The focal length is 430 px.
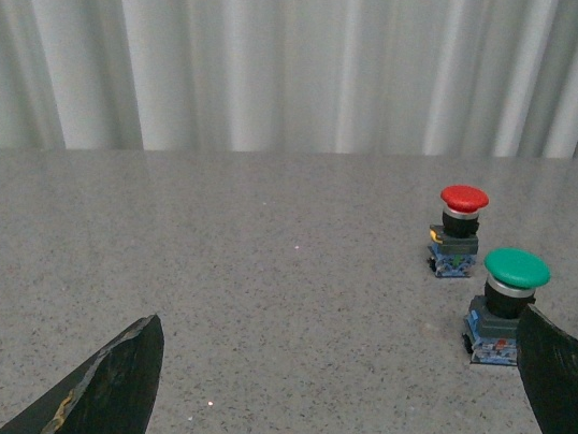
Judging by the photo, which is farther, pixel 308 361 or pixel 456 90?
pixel 456 90

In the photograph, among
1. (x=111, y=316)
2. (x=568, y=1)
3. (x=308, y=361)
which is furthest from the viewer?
(x=568, y=1)

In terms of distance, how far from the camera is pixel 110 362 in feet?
0.253

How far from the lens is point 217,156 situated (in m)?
0.667

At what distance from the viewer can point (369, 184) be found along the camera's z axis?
57.2 cm

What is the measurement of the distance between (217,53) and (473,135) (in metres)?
0.414

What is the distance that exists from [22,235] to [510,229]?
0.518 m

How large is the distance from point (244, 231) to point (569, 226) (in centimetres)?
35.9

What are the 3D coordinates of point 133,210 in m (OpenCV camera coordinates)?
(-0.180, -0.008, 0.498)

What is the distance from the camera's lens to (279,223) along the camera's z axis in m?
0.469

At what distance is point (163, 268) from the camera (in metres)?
0.392

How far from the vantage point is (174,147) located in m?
0.695

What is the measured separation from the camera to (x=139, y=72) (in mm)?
626

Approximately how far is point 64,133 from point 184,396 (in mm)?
553

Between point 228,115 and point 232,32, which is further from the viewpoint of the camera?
point 228,115

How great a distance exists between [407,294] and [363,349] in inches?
3.09

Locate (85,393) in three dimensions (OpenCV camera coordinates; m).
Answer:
(-0.034, 0.029, 0.070)

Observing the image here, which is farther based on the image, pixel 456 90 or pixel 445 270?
pixel 456 90

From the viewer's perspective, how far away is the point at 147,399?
8.9cm

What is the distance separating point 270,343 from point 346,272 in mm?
112

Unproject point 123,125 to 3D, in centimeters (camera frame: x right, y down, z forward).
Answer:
(-27.0, -14.9, 70.5)

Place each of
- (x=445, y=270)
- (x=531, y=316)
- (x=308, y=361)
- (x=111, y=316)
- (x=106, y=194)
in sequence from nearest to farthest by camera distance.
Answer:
1. (x=531, y=316)
2. (x=308, y=361)
3. (x=111, y=316)
4. (x=445, y=270)
5. (x=106, y=194)

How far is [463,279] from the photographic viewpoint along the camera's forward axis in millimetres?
378
